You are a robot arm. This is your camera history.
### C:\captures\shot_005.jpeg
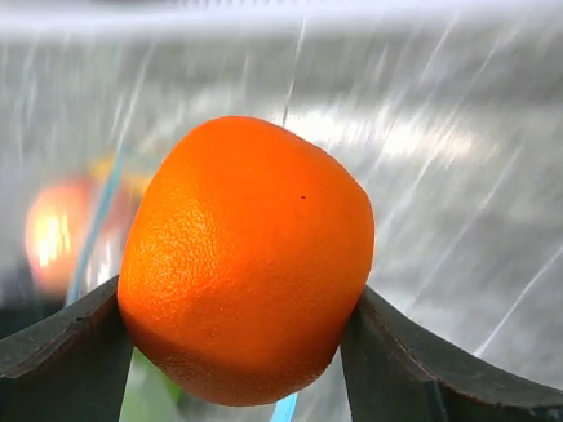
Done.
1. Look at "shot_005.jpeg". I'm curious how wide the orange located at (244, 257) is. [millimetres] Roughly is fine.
Approximately 58 millimeters
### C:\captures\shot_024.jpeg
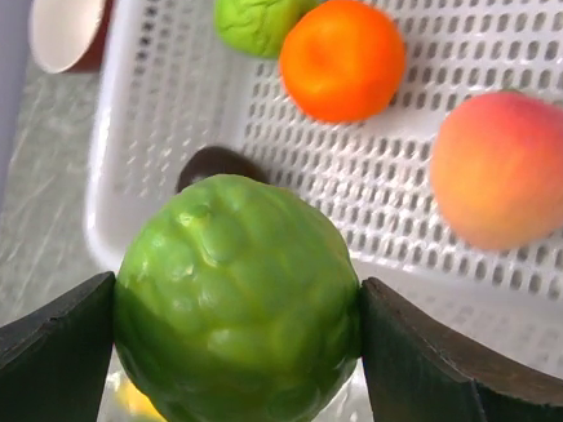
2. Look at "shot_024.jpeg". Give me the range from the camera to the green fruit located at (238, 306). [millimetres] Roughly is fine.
Approximately 118 millimeters
